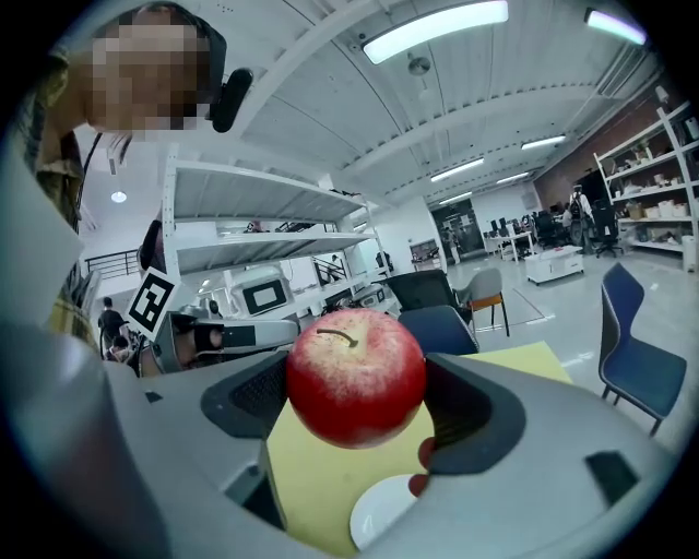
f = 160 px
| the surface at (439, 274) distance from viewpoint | 97.2 centimetres |
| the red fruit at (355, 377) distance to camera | 6.1 centimetres |
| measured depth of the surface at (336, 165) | 255.8 centimetres |
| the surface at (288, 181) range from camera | 105.8 centimetres |
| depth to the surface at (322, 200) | 152.1 centimetres |
